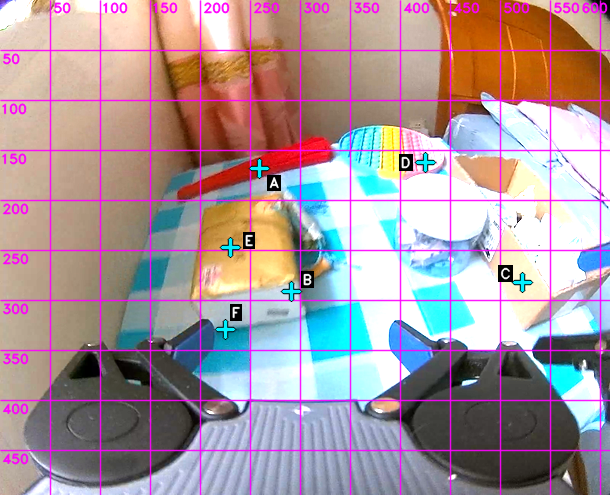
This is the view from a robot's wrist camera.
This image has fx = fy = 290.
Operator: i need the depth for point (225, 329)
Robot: 267mm
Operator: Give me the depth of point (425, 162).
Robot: 438mm
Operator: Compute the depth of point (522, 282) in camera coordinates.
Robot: 214mm
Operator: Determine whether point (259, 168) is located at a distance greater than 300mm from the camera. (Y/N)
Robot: Y
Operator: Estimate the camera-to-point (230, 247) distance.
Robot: 261mm
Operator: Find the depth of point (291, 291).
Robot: 239mm
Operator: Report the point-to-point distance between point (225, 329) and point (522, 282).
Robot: 298mm
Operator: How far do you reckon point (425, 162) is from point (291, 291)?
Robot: 353mm
